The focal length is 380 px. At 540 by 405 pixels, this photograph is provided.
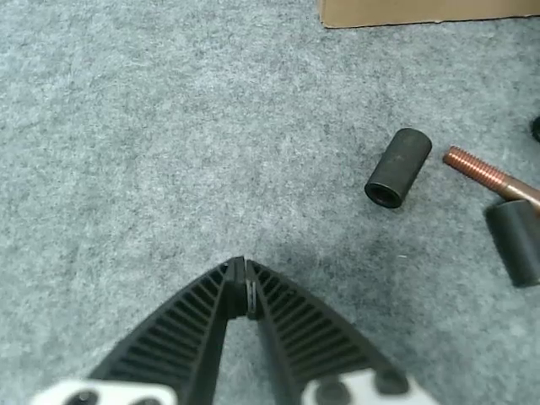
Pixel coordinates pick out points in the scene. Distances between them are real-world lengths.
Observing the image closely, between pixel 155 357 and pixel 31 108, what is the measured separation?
17.5 cm

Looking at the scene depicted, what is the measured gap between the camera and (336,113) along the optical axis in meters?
0.198

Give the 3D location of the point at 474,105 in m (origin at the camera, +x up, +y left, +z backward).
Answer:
(0.051, -0.107, -0.199)

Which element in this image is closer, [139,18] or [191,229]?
[191,229]

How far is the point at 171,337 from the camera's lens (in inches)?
3.55

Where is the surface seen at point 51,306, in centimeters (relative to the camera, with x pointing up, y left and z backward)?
(-4.4, 9.1, -16.1)

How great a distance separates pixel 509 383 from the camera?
14.7cm

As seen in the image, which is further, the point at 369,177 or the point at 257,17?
the point at 257,17

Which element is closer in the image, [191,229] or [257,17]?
[191,229]

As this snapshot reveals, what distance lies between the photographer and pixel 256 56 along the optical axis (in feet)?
0.701

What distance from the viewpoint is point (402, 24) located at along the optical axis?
221mm

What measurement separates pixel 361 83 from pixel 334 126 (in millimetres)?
32

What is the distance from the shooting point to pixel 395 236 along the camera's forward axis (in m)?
0.171

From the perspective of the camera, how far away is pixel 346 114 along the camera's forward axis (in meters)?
0.197

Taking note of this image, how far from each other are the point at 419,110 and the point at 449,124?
0.053ft

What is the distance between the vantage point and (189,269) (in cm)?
16.7

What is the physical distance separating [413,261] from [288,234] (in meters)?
0.056

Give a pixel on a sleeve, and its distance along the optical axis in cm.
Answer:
(398,166), 16.7 cm
